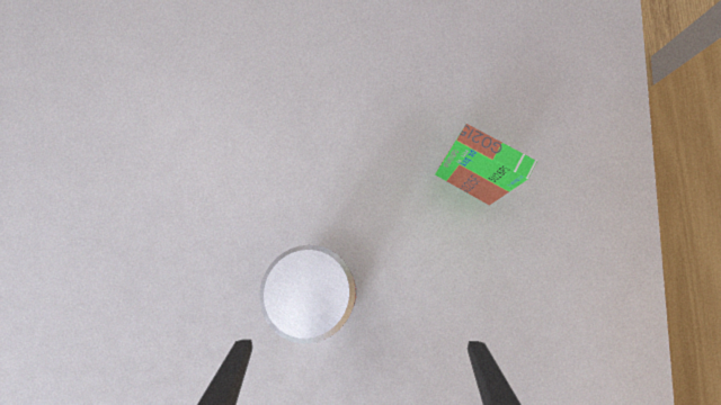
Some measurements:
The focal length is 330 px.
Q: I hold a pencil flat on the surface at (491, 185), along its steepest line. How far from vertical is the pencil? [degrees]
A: Approximately 0 degrees
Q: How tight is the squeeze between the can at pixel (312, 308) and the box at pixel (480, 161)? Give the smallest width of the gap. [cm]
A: Approximately 14.4 centimeters
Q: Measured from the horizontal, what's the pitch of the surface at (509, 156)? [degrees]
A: Approximately 0 degrees
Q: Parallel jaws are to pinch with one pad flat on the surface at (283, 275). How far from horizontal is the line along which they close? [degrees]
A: Approximately 90 degrees
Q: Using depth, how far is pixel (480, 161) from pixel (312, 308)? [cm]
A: Approximately 19.3 centimeters
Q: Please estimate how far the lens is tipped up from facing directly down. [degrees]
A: Approximately 15 degrees
